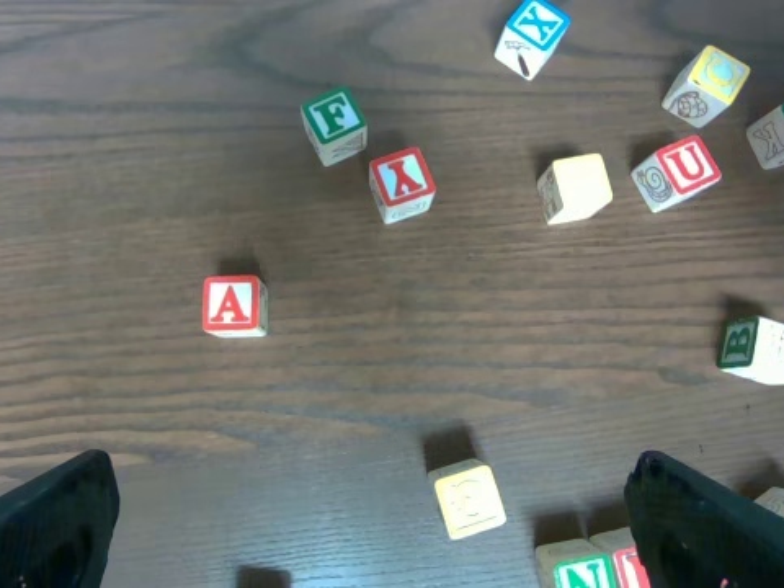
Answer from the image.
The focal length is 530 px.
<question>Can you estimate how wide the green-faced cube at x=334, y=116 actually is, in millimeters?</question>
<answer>34 mm</answer>
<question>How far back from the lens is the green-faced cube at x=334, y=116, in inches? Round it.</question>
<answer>12 in</answer>
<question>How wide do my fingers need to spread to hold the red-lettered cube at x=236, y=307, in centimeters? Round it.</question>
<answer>3 cm</answer>
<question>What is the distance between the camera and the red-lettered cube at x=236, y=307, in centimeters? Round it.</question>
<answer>29 cm</answer>
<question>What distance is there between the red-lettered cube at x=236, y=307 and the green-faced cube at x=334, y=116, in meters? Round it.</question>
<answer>0.12 m</answer>
